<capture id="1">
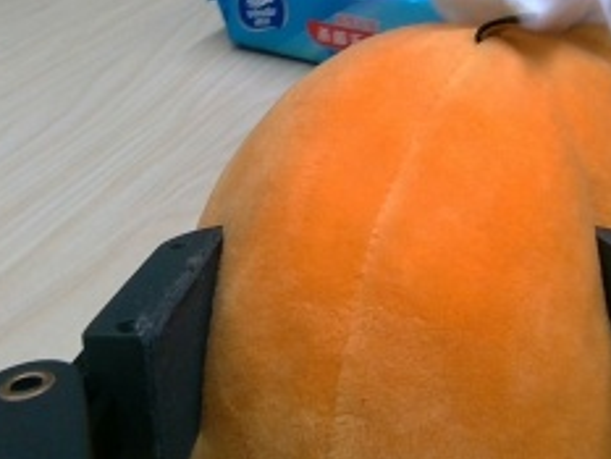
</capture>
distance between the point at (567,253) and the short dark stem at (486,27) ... 5 centimetres
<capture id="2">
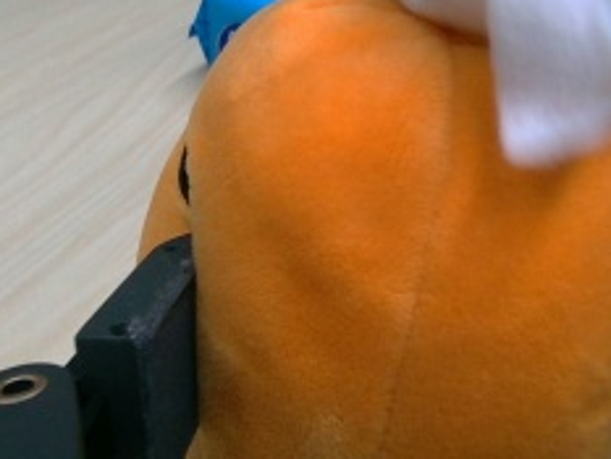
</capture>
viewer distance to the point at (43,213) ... 27 centimetres
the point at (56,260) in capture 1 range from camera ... 23 centimetres
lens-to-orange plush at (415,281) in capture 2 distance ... 7 centimetres
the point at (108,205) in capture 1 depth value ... 25 centimetres
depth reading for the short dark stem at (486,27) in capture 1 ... 10 centimetres
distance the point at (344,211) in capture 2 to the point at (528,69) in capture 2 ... 3 centimetres
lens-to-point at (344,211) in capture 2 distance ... 7 centimetres
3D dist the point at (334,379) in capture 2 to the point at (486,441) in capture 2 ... 2 centimetres
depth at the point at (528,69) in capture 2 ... 6 centimetres
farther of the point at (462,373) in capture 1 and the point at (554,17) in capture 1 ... The point at (554,17) in capture 1
